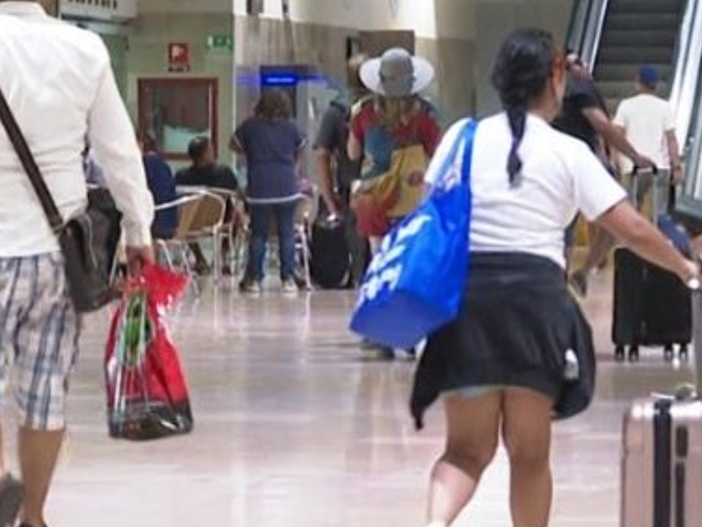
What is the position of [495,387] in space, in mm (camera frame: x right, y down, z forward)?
(339, 291, 7086)

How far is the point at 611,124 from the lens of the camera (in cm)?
1421

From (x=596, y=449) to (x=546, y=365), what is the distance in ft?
12.7

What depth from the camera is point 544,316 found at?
7061 mm

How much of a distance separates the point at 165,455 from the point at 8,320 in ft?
10.5

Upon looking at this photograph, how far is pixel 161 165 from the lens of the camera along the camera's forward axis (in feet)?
69.6

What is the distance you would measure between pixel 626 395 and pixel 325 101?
17.7 metres

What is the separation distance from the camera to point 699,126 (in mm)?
26898

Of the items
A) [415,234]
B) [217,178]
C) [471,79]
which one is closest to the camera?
[415,234]

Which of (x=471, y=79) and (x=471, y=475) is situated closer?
(x=471, y=475)

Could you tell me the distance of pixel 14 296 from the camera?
301 inches

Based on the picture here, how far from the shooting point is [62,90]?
773 centimetres

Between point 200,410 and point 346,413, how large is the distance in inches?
24.8

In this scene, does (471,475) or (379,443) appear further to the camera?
(379,443)

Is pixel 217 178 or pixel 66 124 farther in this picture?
pixel 217 178

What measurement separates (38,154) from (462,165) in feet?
3.93

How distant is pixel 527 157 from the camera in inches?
280

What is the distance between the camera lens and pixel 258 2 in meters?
29.5

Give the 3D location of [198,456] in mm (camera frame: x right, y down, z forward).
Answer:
(-542, 688, 10767)

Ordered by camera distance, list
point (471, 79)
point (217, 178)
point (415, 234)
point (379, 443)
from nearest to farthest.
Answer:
point (415, 234) → point (379, 443) → point (217, 178) → point (471, 79)

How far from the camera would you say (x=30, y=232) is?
7.66m

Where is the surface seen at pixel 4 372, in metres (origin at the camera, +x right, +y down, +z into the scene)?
(-0.89, 0.28, 7.77)

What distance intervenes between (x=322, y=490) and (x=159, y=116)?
19.4 metres
